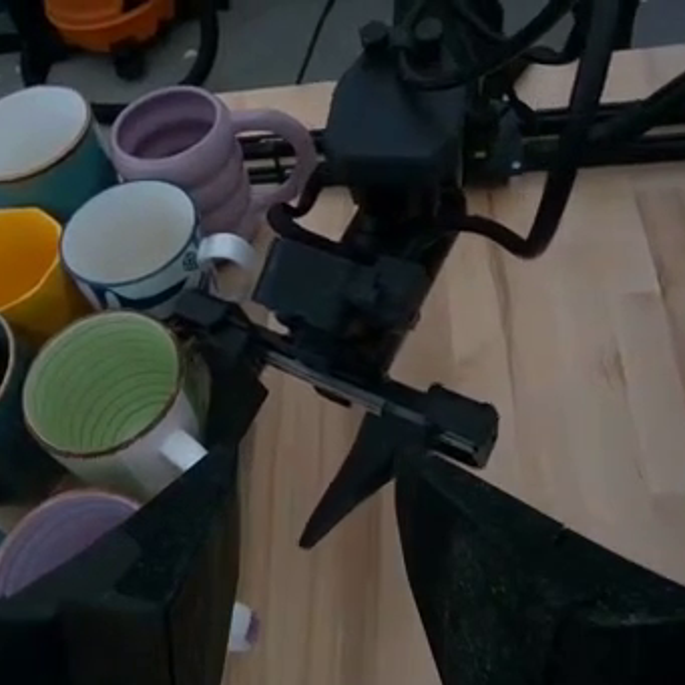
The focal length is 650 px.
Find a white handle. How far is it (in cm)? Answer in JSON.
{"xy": [221, 248], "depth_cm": 37.6}
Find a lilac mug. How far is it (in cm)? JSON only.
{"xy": [177, 127], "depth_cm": 45.0}
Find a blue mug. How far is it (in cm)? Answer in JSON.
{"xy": [31, 161], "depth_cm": 40.7}
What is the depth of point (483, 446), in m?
0.300
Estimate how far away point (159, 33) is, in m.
2.565
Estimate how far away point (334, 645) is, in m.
0.478
